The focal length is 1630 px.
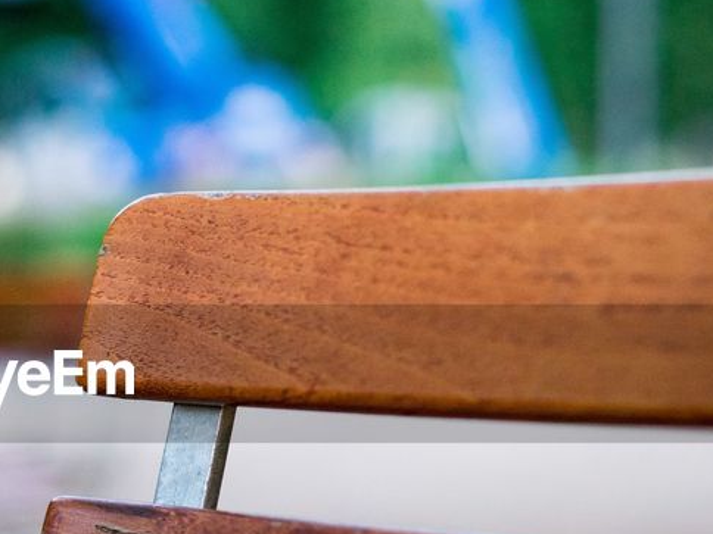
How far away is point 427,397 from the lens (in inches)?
30.7

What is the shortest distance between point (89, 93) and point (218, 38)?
15.8 feet

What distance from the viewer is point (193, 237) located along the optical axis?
0.88m

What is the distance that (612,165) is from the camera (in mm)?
11689

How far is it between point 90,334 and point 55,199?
321 inches

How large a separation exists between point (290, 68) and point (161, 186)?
508 inches

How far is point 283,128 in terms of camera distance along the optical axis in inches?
543

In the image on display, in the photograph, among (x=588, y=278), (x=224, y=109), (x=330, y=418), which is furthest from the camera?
(x=224, y=109)

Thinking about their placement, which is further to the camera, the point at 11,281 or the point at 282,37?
the point at 282,37

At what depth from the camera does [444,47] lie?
75.7 feet

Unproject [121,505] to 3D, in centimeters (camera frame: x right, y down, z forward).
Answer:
(-13, 13, 87)

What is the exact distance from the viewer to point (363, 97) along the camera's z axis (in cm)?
2335

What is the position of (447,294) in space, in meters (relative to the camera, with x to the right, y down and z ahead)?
(0.04, 0.01, 0.78)

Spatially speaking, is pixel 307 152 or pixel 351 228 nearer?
pixel 351 228

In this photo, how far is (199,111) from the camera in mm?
13691

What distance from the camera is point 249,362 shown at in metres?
0.84

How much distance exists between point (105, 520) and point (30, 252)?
709cm

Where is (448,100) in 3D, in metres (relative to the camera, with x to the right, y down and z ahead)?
(1.31, -2.41, 24.25)

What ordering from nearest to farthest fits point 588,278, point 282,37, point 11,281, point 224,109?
point 588,278
point 11,281
point 224,109
point 282,37

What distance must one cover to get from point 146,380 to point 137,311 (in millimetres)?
39

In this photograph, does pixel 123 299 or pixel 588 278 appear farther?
pixel 123 299

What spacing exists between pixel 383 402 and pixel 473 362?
0.05 m

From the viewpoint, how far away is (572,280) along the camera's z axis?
75 centimetres
